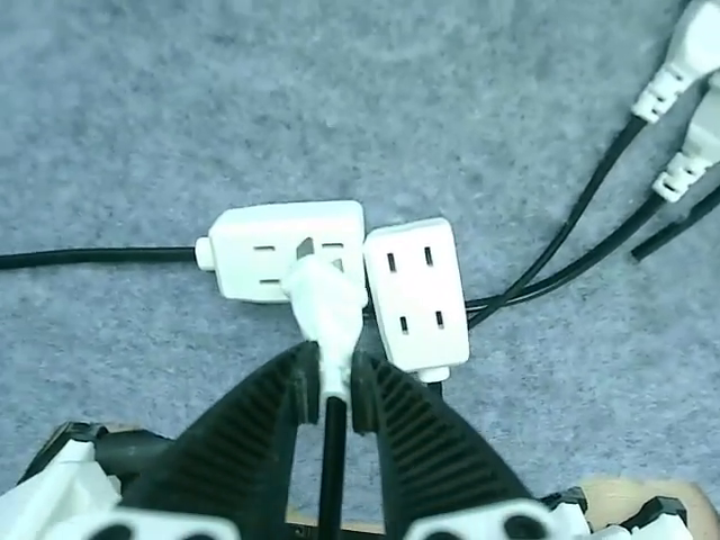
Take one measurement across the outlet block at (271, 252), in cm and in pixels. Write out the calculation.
Actual size: about 5.3 cm
Endpoints: (196, 258), (361, 247)
Apparent size = sqrt((361 - 196)^2 + (258 - 247)^2) = 165 px
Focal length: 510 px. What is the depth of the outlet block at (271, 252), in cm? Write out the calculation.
Distance from the camera = focal length * actual size / apparent size = 510 * 5.3 / 165 = 16.4 cm
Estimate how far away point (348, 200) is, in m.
0.172
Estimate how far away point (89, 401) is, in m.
0.211
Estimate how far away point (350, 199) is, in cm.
17.5
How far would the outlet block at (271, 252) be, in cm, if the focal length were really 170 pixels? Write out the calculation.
Distance from the camera = focal length * actual size / apparent size = 170 * 5.3 / 165 = 5.5 cm
